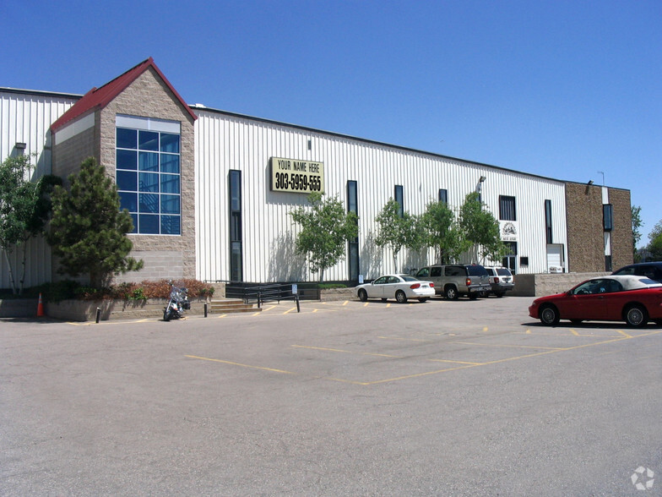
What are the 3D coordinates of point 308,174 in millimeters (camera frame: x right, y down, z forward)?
(-1397, -4613, 36344)

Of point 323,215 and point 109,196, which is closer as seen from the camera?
point 109,196

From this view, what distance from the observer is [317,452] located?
604 cm

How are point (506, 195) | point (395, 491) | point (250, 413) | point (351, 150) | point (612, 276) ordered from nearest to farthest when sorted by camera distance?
point (395, 491), point (250, 413), point (612, 276), point (351, 150), point (506, 195)

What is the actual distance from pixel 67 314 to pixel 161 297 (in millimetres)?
3717

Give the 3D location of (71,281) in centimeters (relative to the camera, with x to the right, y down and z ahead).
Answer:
(-1109, 139, 2486)

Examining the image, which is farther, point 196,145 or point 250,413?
point 196,145

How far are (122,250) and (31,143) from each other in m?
8.54

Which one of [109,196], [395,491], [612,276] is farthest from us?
[109,196]

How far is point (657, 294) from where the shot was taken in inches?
644

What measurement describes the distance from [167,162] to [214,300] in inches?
258

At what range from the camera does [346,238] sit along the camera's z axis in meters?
35.7

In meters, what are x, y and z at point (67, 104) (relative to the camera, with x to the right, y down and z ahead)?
(-12.93, -7.06, 28.53)

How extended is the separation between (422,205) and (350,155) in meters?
7.88

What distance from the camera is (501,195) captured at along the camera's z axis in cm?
5072

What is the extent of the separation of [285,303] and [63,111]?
14658mm

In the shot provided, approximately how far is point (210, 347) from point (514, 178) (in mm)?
43232

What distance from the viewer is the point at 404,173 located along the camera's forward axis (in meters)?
42.7

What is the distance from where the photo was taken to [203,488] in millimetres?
5059

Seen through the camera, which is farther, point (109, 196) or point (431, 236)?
point (431, 236)

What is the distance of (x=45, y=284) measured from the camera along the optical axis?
84.2 feet

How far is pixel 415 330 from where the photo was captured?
18000mm

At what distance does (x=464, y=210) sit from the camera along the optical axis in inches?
1780
